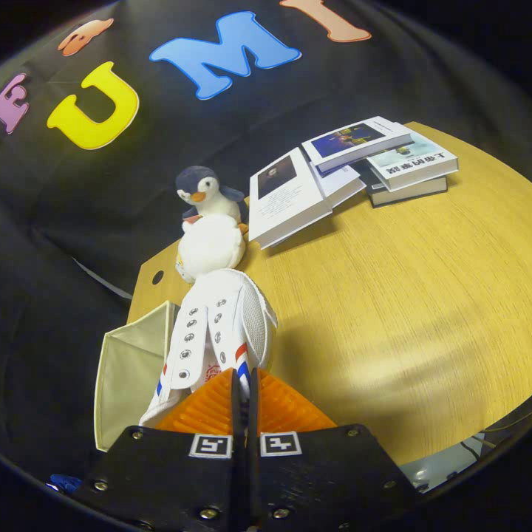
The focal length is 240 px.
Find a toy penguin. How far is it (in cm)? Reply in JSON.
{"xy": [203, 193], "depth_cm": 51.7}
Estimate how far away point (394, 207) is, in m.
0.378
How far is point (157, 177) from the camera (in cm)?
70.3
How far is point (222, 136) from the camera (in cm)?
61.4
